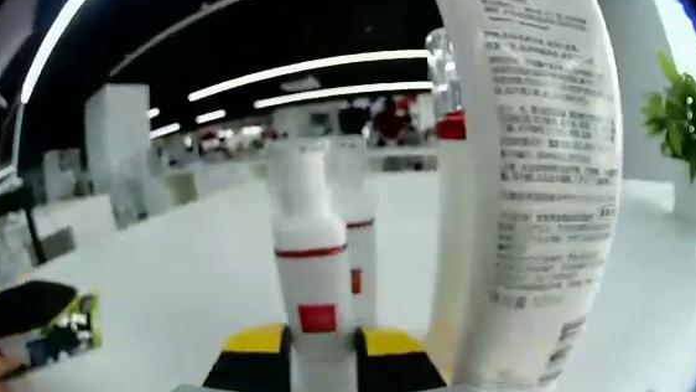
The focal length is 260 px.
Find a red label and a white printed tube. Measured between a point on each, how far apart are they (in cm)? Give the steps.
Red label: pixel (318, 318), depth: about 9.9 cm
White printed tube: pixel (310, 235), depth: about 9.4 cm
Gap in the image plane: about 3.4 cm
Depth gap = 9.9 - 9.4 = 0.5 cm
Total distance = sqrt(gap in the image plane^2 + depth gap^2) = sqrt(3.4^2 + 0.5^2) = 3.4 cm
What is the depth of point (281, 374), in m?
0.071
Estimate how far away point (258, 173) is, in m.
2.619
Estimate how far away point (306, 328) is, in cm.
10.0
